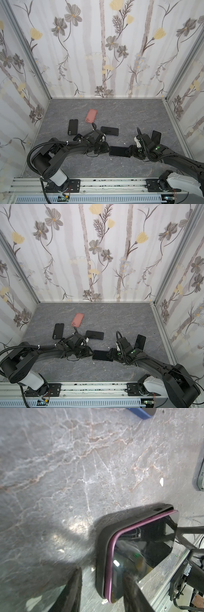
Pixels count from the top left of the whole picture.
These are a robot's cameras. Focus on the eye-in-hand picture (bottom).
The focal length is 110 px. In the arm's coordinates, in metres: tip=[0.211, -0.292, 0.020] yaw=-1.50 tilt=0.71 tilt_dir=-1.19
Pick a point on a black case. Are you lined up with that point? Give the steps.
Black case: pixel (103, 549)
Going straight down, the gripper lands at: (90, 565)
Error right in the picture ≈ 0.006 m
Error up in the picture ≈ 0.018 m
Picture right, in the arm's axes = (cos(yaw), sin(yaw)) = (cos(-1.50), sin(-1.50)) = (0.071, -0.997)
Picture up, in the arm's axes = (-sin(yaw), cos(yaw)) = (0.997, 0.071)
Move = error right × picture right + error up × picture up = 0.006 × (0.071, -0.997) + 0.018 × (0.997, 0.071) = (0.018, -0.005) m
Goal = tip + move = (0.211, -0.292) + (0.018, -0.005) = (0.229, -0.297) m
Distance to move = √(0.018² + (-0.005)²) = 0.019 m
Lined up (within 0.02 m)? 0.019 < 0.02, so yes
